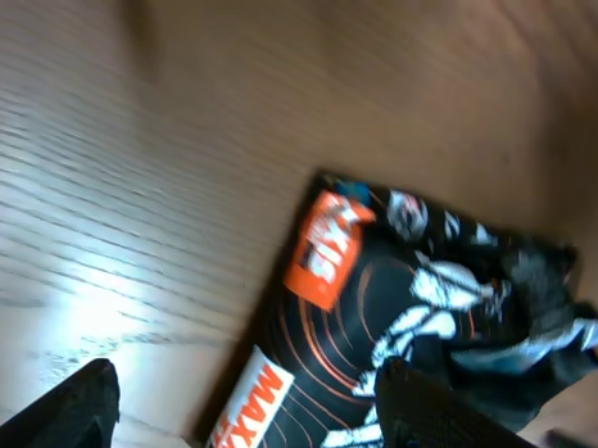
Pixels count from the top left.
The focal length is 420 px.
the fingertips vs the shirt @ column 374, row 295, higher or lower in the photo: lower
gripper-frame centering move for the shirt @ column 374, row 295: 5.5 cm to the right, 3.2 cm down
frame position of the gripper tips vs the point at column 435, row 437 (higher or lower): higher
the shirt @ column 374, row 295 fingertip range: 10.1 cm
